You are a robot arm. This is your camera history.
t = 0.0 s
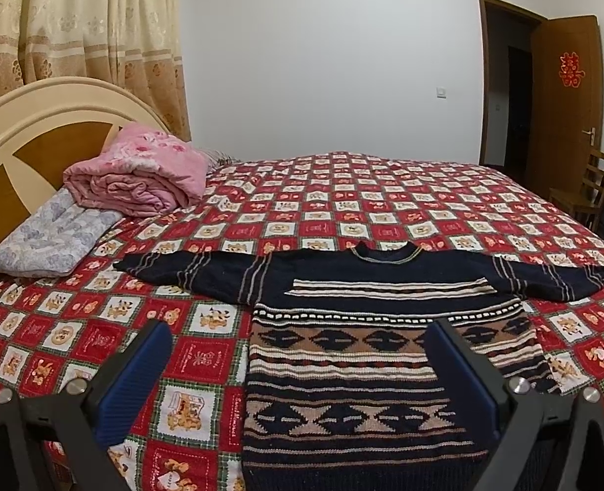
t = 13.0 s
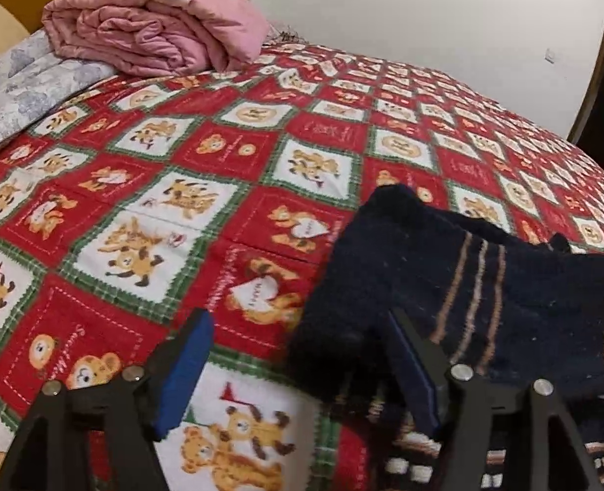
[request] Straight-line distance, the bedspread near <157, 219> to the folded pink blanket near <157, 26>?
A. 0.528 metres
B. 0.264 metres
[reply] A
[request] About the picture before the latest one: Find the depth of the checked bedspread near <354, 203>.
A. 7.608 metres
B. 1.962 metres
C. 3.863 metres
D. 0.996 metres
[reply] D
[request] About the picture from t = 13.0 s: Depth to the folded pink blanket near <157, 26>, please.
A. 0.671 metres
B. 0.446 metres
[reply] B
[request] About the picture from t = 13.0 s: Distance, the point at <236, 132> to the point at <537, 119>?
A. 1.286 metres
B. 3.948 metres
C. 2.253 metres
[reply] C
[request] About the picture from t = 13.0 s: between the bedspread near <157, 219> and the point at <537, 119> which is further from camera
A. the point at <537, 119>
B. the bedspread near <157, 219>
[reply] A
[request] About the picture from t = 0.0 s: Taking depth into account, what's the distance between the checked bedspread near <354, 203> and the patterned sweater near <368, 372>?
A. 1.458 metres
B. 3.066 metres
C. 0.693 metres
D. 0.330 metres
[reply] C
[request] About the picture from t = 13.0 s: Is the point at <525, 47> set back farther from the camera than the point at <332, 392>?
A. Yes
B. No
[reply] A
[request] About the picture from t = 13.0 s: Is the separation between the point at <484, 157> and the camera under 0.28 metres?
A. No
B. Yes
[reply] A
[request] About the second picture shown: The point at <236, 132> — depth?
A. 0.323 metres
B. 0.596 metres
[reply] A
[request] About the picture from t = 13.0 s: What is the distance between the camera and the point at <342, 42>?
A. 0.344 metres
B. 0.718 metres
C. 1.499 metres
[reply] C
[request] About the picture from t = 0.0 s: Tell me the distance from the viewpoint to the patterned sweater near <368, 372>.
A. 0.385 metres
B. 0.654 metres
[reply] A
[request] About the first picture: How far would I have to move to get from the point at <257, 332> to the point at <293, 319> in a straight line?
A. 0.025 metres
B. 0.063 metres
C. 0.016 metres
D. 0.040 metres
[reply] B
